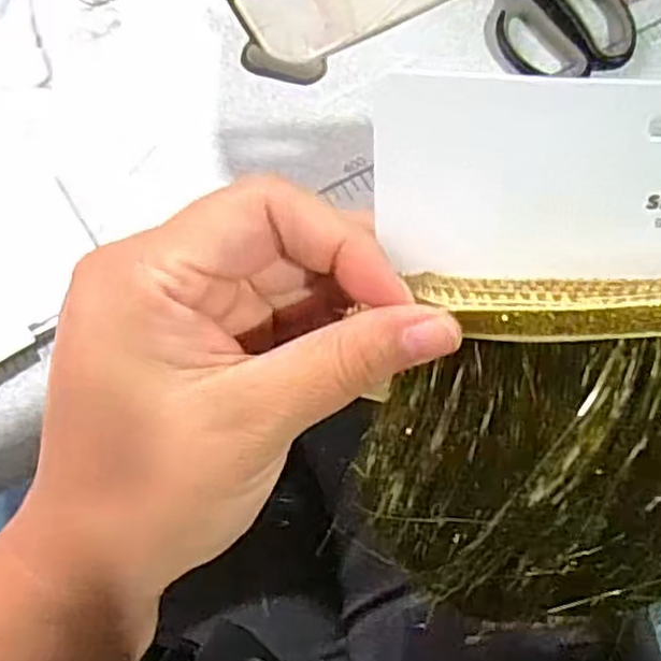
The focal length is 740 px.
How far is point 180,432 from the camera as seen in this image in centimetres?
18.4

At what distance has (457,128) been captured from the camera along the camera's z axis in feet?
0.602

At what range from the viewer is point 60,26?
390mm

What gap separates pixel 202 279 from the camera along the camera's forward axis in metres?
0.189

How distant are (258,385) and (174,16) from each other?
28.0 centimetres

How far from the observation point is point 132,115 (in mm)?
386

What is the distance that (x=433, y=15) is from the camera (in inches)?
15.70

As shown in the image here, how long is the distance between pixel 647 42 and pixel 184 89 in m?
0.241

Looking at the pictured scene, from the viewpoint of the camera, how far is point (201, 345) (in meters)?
0.192

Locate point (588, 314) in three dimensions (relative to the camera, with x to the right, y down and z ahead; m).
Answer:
(0.068, -0.004, 0.188)

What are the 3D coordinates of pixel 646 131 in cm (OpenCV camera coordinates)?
(7.6, -4.7, 17.4)

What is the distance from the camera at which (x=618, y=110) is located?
0.174 m

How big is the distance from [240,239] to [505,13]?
0.271 meters

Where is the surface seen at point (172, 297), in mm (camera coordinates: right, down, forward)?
(-37, -7, 185)

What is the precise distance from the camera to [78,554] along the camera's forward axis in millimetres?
189

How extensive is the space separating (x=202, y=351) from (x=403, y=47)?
0.262 metres

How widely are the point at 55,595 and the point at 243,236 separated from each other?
0.343 ft

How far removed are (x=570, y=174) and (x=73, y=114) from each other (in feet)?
0.910
